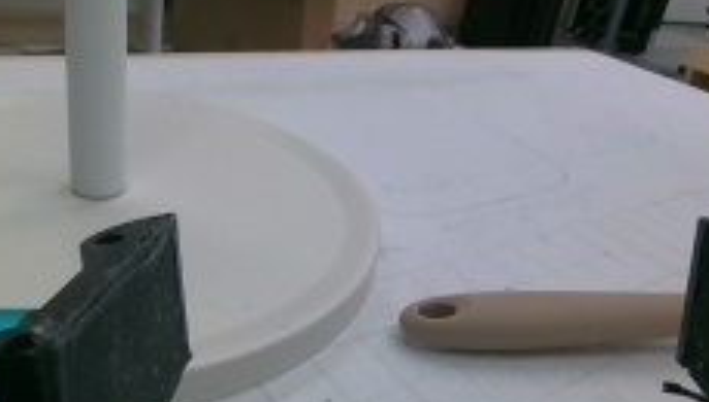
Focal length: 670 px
> What depth would a depth sensor at the camera report for point (404, 17), in inches?
102.2 inches
> Find the distance between the white pole near (94, 23) and the camera. I need it in inches.
8.5 inches
> What depth does the camera see point (17, 193) at, in inches?
9.3 inches
> how far away is the handle near (549, 316) from the camera in this shot
I need it in inches.
8.5 inches
> Work out how far point (422, 106) is from the camera's viewpoint. I need it in inches.
17.3 inches
> Estimate the distance from the camera to point (487, 378). I need it in inches.
8.1 inches
> Pick the nearer of point (106, 10) and point (633, 221).
Point (106, 10)
